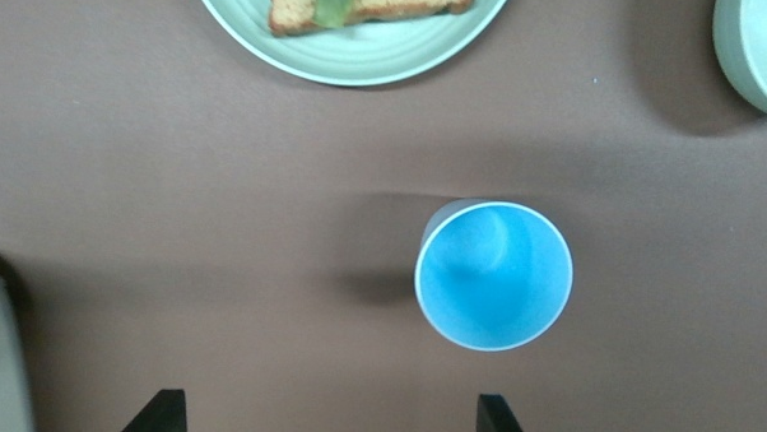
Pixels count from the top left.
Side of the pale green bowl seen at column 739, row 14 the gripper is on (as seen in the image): left
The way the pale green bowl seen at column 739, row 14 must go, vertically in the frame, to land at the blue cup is down.
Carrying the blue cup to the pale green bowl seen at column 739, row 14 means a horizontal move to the right in the frame.
